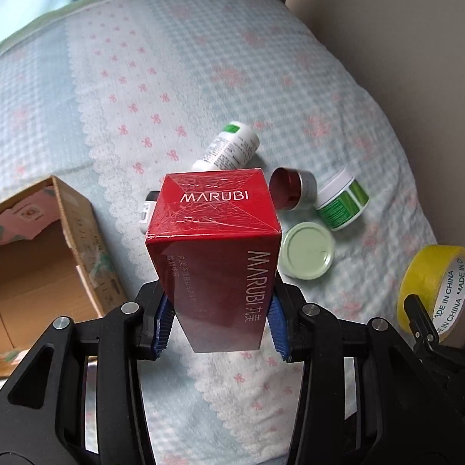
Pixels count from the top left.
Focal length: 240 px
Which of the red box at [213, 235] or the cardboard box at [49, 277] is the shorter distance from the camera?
the red box

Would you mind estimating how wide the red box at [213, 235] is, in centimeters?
4.0 cm

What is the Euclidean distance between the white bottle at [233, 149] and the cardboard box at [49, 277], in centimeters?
28.6 cm

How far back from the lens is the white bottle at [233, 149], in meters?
0.265 m

